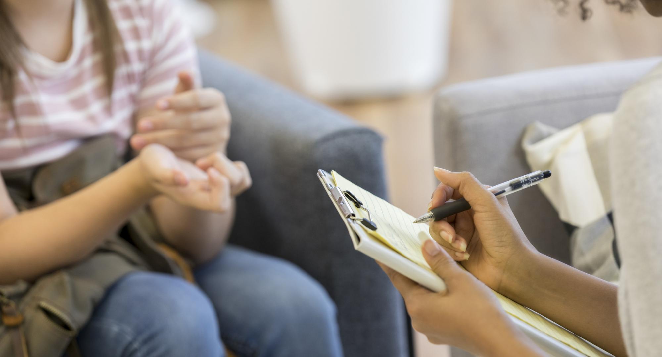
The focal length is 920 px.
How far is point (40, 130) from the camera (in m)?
1.189
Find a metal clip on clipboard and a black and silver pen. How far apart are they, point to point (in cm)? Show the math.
Metal clip on clipboard: at (344, 202), depth: about 86.4 cm
Black and silver pen: at (494, 189), depth: about 92.9 cm
Difference in the image plane: about 15.4 cm
Depth difference = 92.9 - 86.4 = 6.5 cm
Total distance = sqrt(difference in the image plane^2 + depth difference^2) = sqrt(15.4^2 + 6.5^2) = 16.7 cm
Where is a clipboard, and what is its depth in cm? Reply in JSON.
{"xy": [374, 242], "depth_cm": 80.4}
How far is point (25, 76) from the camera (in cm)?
117.8
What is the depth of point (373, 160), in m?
1.288
